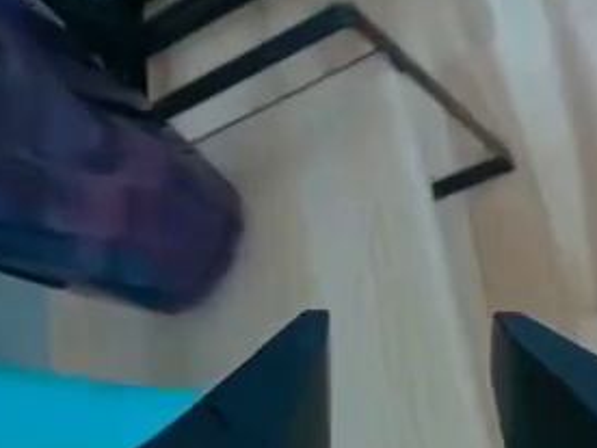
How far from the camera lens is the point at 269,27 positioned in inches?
20.15

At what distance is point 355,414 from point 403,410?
0.018m

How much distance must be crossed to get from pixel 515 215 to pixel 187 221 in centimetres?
19.1

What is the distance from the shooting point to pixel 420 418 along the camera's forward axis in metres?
0.224

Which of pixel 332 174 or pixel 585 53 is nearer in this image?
pixel 332 174

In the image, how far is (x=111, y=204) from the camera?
9.30 inches

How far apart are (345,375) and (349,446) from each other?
0.078ft

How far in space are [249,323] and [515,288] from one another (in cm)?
16.1

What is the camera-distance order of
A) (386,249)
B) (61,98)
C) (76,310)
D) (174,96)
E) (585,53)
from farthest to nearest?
(585,53)
(76,310)
(174,96)
(386,249)
(61,98)

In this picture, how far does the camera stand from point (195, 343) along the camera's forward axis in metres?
0.286

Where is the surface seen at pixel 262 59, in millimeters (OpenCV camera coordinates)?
(-12, -59, 255)

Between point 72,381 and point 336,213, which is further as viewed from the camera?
point 336,213

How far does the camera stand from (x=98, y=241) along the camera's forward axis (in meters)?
0.236

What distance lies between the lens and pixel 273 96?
0.948ft

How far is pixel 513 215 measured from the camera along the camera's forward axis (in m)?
0.372

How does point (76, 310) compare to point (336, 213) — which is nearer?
point (336, 213)

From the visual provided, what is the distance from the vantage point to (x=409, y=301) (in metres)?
0.235

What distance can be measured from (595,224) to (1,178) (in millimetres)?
273

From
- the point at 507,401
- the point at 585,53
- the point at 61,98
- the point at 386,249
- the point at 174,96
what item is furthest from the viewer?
the point at 585,53

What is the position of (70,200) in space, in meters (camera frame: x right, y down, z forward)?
(-0.070, -0.007, 0.224)

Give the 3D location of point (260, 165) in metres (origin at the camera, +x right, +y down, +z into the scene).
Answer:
(-0.014, -0.023, 0.286)

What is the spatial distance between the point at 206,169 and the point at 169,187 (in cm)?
2.5

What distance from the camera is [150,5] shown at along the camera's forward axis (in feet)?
1.928
